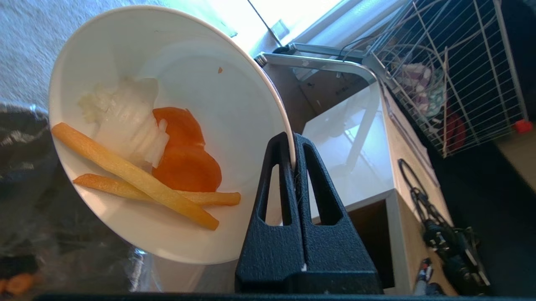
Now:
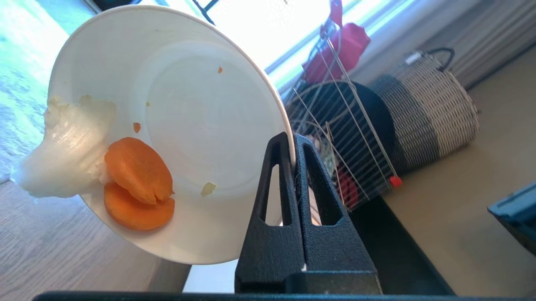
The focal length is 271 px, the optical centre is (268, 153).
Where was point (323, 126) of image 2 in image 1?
[441, 52]
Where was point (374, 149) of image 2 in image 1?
[504, 83]
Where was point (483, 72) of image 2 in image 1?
out of view
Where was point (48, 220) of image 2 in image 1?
hidden
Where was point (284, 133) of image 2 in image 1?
on the gripper
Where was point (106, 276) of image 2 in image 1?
hidden
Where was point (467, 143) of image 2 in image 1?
out of view
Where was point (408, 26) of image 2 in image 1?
out of view
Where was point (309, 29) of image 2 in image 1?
out of view
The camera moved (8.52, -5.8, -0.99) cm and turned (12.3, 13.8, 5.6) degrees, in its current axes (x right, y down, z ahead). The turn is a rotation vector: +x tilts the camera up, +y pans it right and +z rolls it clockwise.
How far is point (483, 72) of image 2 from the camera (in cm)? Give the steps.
Same point in image 1: out of view, so can't triangulate
Estimated depth ≈ 115.5 cm
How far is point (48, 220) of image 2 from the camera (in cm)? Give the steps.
Same point in image 1: hidden, so can't triangulate
Estimated depth ≈ 55.3 cm
